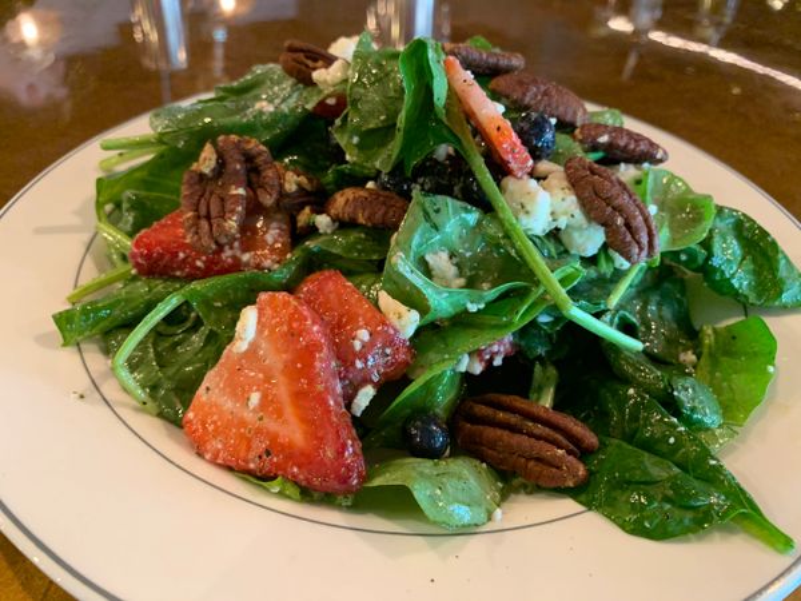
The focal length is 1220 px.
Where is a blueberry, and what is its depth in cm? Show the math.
Location: (426, 436)
Endpoints: (409, 418), (443, 456)
Apparent size = √((443 - 409)² + (456 - 418)²) = 51 px
Real size ≈ 1.1 cm
Depth = focal length × real size / apparent size = 1220 × 1.1 / 51 = 26.3 cm
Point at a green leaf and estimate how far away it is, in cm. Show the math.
Location: (660, 470)
Endpoints: (572, 409), (788, 550)
Apparent size = √((788 - 572)² + (550 - 409)²) = 258 px
Real size ≈ 5.6 cm
Depth = focal length × real size / apparent size = 1220 × 5.6 / 258 = 26.5 cm
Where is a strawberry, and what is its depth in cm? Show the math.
Location: (279, 402)
Endpoints: (247, 309), (309, 488)
Apparent size = √((309 - 247)² + (488 - 309)²) = 189 px
Real size ≈ 4.1 cm
Depth = focal length × real size / apparent size = 1220 × 4.1 / 189 = 26.5 cm
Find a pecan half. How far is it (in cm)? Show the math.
Location: (525, 438)
Endpoints: (454, 414), (586, 469)
Apparent size = √((586 - 454)² + (469 - 414)²) = 143 px
Real size ≈ 3.2 cm
Depth = focal length × real size / apparent size = 1220 × 3.2 / 143 = 27.3 cm
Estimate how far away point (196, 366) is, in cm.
29.1
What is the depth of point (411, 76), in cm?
28.1
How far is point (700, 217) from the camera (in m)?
0.317
